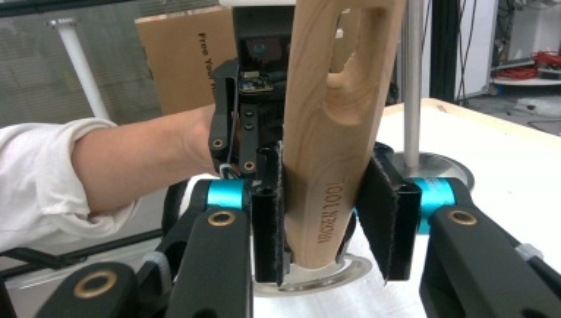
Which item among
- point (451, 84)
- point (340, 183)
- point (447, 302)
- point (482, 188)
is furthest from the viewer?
point (451, 84)

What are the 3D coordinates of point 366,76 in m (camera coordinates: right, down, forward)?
(0.021, -0.020, 0.077)

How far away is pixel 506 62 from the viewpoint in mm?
2419

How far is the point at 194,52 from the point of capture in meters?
1.762

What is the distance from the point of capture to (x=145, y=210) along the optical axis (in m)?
1.787

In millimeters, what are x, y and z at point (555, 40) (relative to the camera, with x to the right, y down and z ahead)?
(2142, -923, 2397)

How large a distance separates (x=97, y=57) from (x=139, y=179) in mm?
2555

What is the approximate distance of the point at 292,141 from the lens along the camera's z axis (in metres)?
0.085

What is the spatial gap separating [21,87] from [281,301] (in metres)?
2.599

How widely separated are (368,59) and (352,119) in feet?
0.048

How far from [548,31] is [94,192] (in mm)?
3179

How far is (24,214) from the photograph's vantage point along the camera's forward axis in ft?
1.067

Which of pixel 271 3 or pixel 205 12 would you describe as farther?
pixel 205 12

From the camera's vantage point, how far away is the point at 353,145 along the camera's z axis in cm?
8.3

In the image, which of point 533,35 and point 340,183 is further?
point 533,35

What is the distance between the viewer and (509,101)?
227.5 centimetres

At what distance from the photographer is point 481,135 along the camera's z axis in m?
0.492

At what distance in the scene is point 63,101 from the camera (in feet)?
7.416

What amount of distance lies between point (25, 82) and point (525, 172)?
2.697m

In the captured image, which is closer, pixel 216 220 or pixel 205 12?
pixel 216 220

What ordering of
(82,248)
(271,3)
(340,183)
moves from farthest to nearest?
1. (82,248)
2. (271,3)
3. (340,183)

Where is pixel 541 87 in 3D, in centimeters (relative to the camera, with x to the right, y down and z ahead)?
(205.7, -56.6, 243.5)

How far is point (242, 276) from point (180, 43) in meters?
1.868
